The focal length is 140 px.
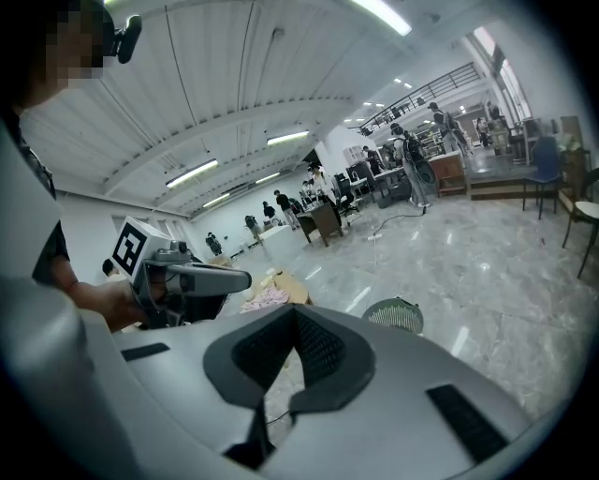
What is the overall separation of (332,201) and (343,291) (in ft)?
5.816

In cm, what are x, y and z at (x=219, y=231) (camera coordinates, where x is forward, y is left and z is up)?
(452.6, 265.6, 15.8)

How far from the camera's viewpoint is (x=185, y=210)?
4.050 meters

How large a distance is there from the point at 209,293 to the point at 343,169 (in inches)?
193.18

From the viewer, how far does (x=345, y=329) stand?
0.216ft

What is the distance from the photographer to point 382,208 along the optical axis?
3.096 metres

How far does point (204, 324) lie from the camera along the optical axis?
6.2 centimetres

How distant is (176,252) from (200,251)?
5.331 meters

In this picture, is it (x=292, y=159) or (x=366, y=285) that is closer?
(x=366, y=285)

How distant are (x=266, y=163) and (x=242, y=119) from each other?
2515 mm

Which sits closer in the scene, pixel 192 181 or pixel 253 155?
pixel 192 181

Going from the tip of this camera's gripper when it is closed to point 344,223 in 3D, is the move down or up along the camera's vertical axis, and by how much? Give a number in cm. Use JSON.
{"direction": "up", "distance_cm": 35.7}

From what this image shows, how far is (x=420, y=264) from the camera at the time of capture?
113.4cm

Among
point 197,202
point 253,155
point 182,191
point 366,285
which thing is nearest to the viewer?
point 366,285

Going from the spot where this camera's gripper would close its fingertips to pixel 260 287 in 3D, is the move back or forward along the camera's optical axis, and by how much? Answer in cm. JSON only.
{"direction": "forward", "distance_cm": 108.1}

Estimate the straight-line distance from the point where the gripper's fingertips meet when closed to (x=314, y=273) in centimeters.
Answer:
203.6

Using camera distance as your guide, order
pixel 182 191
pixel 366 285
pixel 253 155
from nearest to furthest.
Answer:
pixel 366 285 < pixel 182 191 < pixel 253 155

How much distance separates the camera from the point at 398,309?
706 mm

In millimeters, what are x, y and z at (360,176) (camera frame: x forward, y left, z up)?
(4026, -1990, 1837)

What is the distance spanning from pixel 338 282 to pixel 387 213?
2.075m

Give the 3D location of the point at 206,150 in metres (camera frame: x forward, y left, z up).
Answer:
(2.446, 1.916, 1.804)

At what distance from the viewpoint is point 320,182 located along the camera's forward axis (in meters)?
2.581

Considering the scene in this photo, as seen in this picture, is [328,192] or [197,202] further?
[197,202]

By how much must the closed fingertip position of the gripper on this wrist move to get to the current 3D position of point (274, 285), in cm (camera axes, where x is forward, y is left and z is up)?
(108.7, 18.7, -38.1)

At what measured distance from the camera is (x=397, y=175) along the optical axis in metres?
3.086

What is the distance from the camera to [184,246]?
0.605ft

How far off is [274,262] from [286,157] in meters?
3.595
